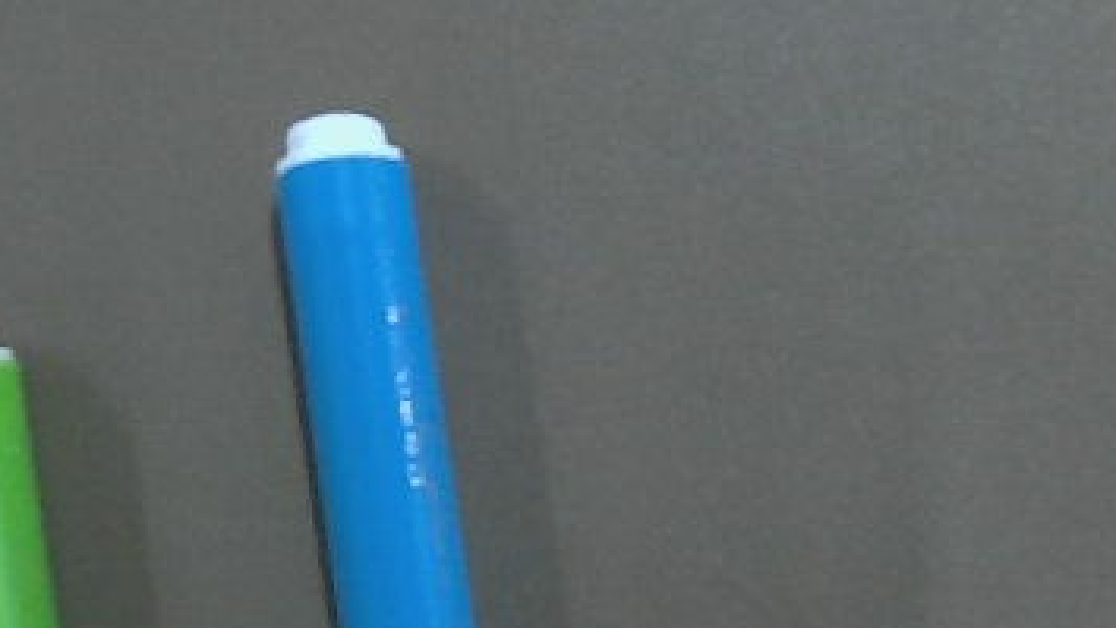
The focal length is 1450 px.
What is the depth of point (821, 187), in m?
0.175
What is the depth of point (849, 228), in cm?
17.5
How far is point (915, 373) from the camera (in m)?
0.173
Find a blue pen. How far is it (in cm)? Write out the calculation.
Position in the image: (348, 203)
Edge pixels: (339, 622), (467, 603)
Apparent size = √((467 − 339)² + (622 − 603)²) = 129 px
Real size ≈ 1.4 cm
Depth = focal length × real size / apparent size = 1450 × 1.4 / 129 = 15.7 cm
